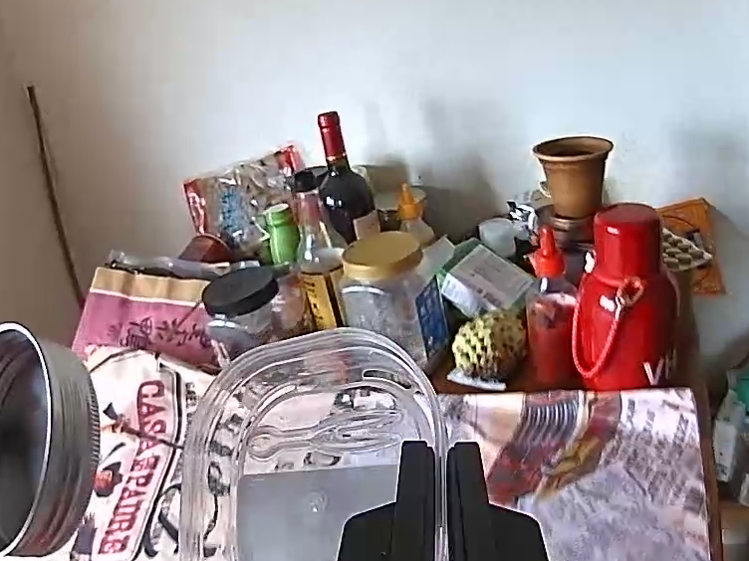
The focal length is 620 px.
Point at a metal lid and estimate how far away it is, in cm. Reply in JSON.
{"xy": [381, 257], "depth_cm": 65.9}
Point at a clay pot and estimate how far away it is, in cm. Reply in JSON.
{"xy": [575, 162], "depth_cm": 59.4}
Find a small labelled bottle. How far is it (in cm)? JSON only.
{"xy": [553, 305], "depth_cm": 63.0}
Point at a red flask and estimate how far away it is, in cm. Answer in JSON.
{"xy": [624, 328], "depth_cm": 53.6}
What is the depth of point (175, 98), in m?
0.94
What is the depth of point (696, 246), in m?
0.74
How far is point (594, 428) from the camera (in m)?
0.58
